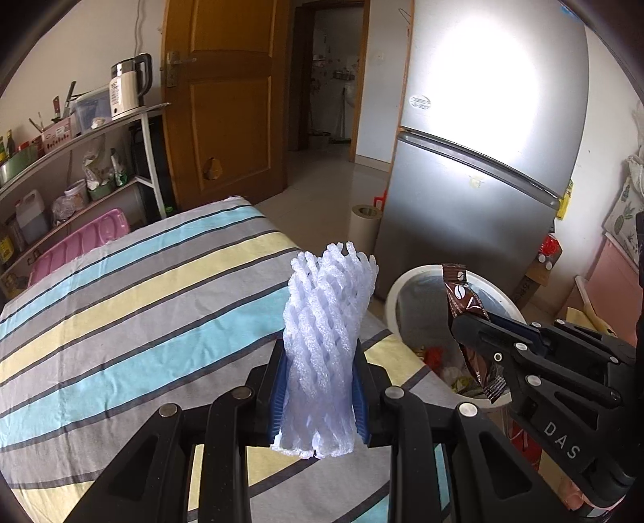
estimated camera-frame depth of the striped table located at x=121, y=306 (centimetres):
21.6
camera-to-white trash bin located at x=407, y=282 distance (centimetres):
34.1
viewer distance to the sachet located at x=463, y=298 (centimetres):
13.4
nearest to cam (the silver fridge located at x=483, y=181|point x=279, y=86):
silver fridge located at x=483, y=181
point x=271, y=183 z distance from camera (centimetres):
150.8
